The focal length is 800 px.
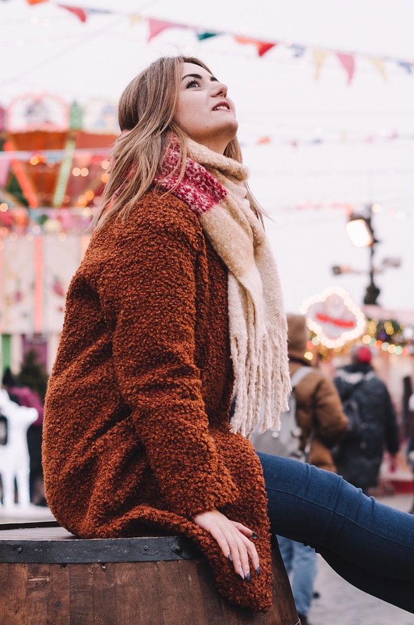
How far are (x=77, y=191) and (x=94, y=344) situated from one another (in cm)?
1657

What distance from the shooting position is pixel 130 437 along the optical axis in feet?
6.58

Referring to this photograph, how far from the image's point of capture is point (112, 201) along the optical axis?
228 cm

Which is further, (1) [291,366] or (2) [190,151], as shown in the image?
(1) [291,366]

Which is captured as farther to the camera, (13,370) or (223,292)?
(13,370)

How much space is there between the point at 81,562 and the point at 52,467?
313mm

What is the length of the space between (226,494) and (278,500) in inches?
8.3

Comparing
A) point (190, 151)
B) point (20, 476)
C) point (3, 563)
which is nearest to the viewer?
point (3, 563)

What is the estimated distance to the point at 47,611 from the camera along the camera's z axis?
182 cm

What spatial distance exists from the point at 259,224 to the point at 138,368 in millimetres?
632

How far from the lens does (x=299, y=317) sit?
211 inches

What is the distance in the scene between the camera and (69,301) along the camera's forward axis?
216 centimetres

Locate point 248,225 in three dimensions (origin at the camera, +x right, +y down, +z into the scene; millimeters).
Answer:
(116, -246, 2270)

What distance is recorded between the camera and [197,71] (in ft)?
8.13

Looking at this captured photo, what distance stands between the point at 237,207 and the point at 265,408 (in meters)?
0.56

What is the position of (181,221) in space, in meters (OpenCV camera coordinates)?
(-0.07, -0.23, 2.05)

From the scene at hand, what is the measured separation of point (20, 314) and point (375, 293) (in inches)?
333

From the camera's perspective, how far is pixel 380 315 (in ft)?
62.1

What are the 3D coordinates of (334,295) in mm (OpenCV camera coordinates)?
(2822, -386, 17828)

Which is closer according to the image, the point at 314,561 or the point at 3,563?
the point at 3,563

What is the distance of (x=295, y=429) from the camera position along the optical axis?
499 cm

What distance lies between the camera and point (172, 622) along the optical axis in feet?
5.97

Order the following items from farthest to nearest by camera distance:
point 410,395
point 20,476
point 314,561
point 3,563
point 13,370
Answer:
point 13,370 > point 410,395 > point 20,476 > point 314,561 > point 3,563
